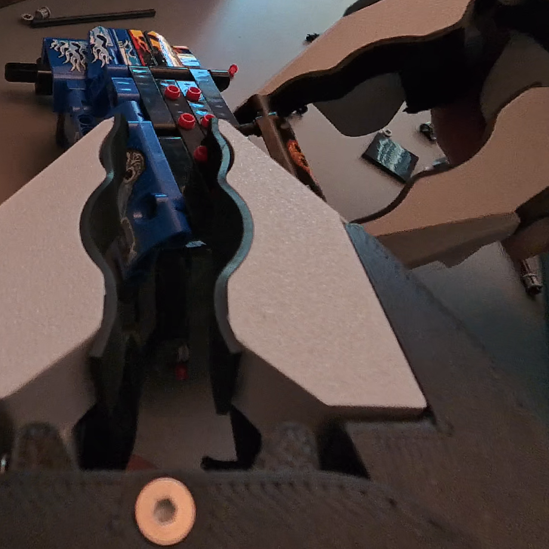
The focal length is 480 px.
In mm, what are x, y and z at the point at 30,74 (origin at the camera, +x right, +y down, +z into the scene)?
(-125, -102, 212)

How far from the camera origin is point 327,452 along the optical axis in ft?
0.240

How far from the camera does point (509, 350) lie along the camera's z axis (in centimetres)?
28.6

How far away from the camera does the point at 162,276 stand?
0.130 metres

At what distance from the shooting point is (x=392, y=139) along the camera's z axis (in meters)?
0.351

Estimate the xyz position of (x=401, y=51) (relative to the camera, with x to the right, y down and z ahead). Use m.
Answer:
(0.044, -0.080, 0.172)

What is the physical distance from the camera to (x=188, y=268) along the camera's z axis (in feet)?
0.426

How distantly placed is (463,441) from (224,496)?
0.032 meters

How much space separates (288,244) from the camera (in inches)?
3.63

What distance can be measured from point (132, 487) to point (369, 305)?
4.6 cm

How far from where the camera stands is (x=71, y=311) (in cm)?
7.3

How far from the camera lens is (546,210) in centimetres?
14.3

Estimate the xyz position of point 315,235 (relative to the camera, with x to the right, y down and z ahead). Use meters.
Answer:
(0.007, -0.008, 0.095)

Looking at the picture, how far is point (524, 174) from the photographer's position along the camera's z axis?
14.6 cm
